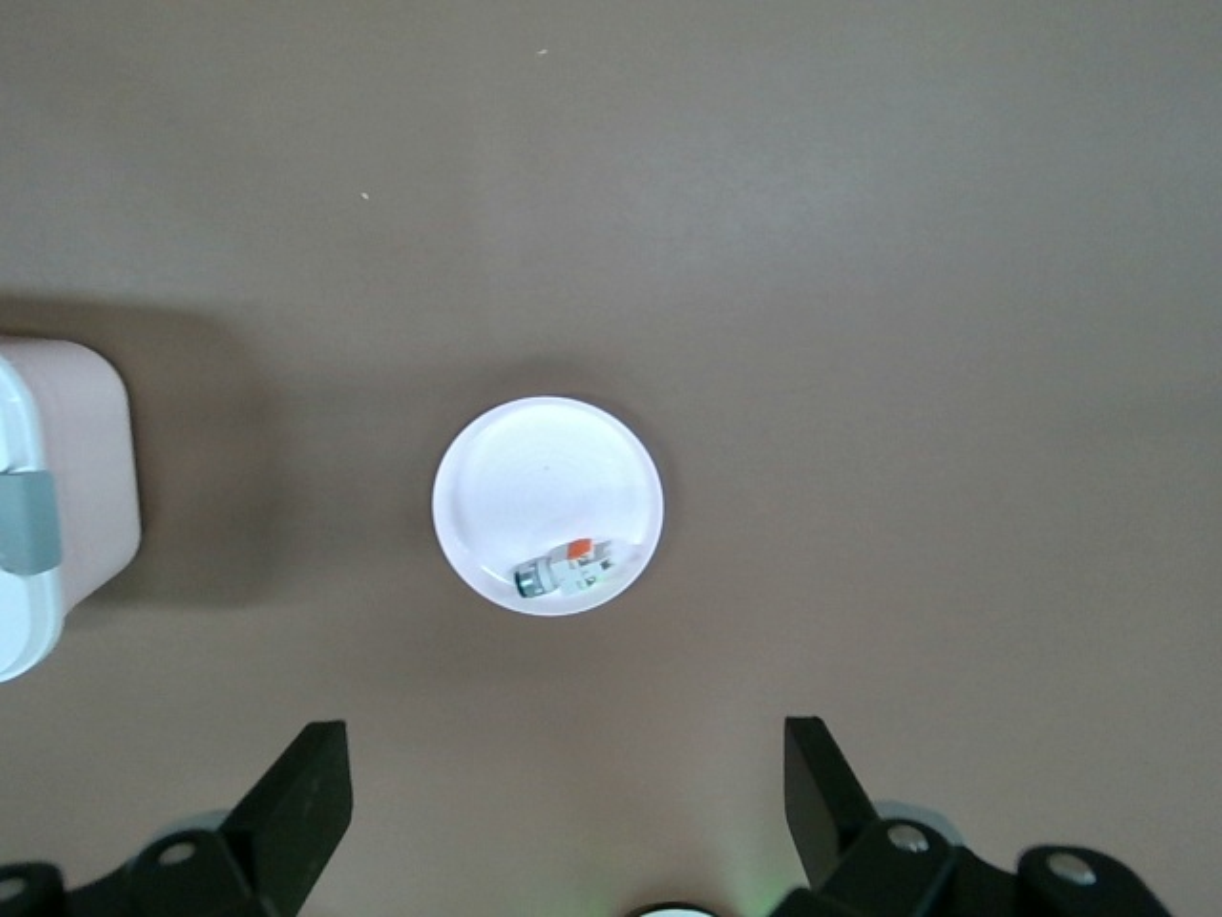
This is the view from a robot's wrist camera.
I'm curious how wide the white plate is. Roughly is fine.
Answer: 0.18 metres
